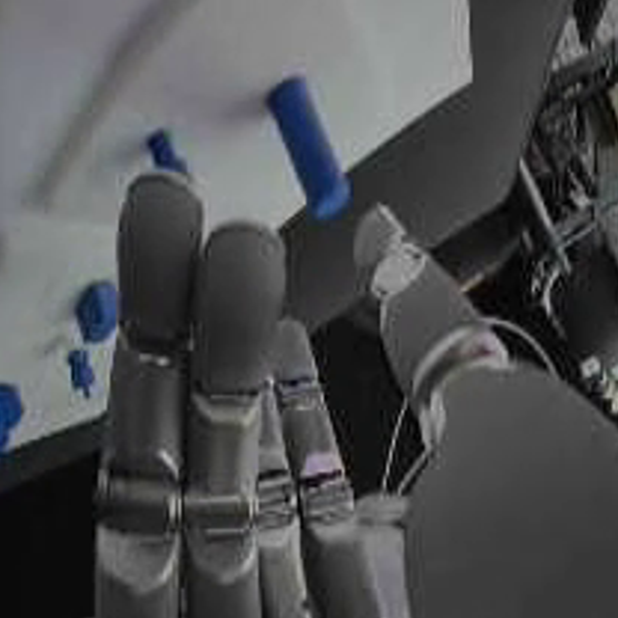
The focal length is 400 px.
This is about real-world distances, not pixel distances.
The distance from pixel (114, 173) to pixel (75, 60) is 0.05 meters.
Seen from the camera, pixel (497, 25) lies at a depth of 0.19 meters.
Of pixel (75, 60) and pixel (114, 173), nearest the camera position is pixel (75, 60).
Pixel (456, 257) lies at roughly 1.35 meters from the camera.
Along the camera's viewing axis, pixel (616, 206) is 0.99 meters out.
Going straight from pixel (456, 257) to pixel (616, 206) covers 0.56 meters.
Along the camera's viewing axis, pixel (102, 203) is 0.15 meters out.
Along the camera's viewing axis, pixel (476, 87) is 0.24 meters out.
